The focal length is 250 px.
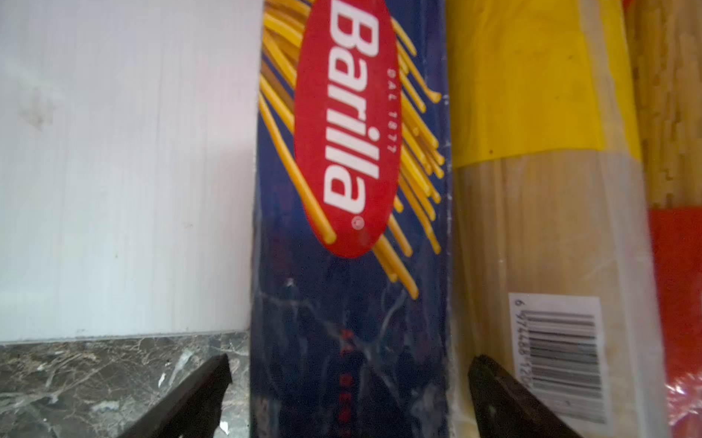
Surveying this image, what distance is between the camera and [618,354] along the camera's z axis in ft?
0.254

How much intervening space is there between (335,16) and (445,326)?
0.317 feet

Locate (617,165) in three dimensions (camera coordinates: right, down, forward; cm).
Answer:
(9.2, -1.7, 8.8)

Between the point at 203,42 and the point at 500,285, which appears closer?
the point at 500,285

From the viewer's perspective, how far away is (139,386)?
157 millimetres

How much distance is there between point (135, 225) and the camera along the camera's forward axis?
0.106 m

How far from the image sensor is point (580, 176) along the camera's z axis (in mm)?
86

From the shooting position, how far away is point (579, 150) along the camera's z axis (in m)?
0.088

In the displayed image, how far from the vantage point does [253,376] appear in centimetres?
7.0

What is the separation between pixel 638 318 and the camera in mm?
81

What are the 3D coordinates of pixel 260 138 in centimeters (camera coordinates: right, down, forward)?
(-2.7, -2.3, 7.6)

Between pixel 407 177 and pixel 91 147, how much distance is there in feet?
0.440

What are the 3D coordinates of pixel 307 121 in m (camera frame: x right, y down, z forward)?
(-0.013, -0.026, 0.074)

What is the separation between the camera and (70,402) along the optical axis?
152 millimetres

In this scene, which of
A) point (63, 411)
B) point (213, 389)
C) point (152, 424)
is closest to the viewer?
point (152, 424)

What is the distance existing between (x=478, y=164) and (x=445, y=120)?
2.2 centimetres

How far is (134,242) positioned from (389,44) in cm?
12.3

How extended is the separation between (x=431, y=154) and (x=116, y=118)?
134 mm

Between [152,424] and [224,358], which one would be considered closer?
[152,424]

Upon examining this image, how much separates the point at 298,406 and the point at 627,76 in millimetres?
159

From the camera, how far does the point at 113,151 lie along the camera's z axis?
0.355 feet

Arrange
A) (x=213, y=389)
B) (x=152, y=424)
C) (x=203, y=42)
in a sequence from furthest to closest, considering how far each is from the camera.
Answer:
1. (x=203, y=42)
2. (x=213, y=389)
3. (x=152, y=424)
